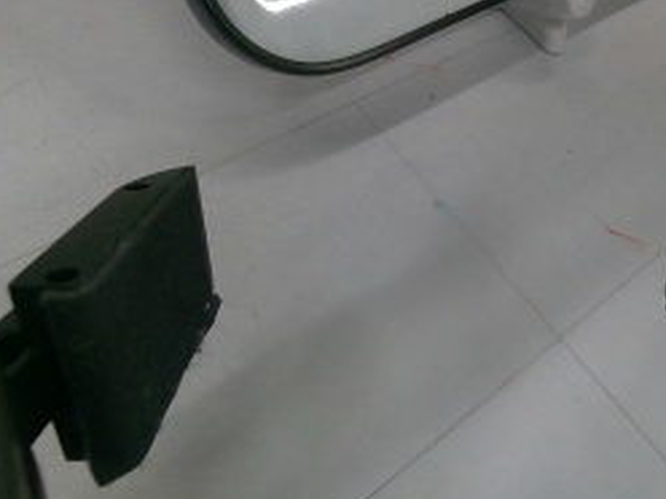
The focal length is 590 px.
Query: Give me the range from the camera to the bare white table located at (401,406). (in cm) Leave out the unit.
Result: 13.7
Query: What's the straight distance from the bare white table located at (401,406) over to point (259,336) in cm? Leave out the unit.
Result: 3.8
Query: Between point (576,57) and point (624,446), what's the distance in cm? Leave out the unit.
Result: 13.5
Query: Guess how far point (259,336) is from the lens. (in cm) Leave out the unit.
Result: 14.3
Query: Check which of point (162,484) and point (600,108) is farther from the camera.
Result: point (600,108)
